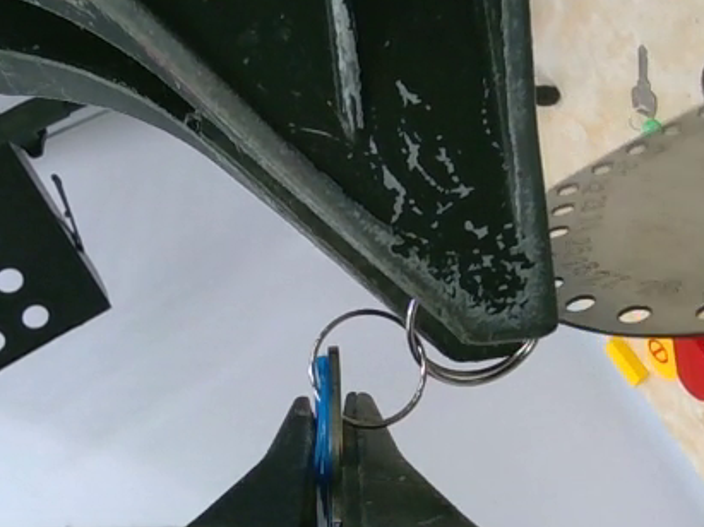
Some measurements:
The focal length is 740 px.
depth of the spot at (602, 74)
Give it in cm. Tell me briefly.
The depth is 59.7 cm.
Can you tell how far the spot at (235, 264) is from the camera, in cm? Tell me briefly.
87.0 cm.
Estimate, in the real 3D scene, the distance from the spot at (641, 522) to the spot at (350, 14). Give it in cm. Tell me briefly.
Straight line: 76.6 cm.
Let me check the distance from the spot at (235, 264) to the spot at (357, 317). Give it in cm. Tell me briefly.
About 15.8 cm.
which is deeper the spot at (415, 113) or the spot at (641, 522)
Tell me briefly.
The spot at (641, 522), it's more distant.
